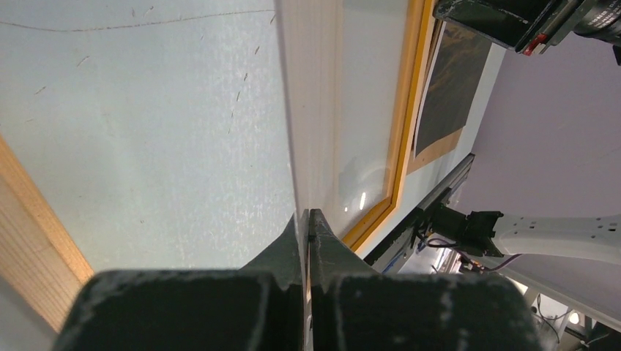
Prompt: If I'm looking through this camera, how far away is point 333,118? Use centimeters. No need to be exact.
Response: 25 cm.

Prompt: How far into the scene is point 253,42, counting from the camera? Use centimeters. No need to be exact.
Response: 17 cm.

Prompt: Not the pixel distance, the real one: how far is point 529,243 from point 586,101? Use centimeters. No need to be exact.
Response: 41 cm.

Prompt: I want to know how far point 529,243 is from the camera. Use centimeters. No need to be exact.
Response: 54 cm.

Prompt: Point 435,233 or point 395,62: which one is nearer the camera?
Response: Point 395,62.

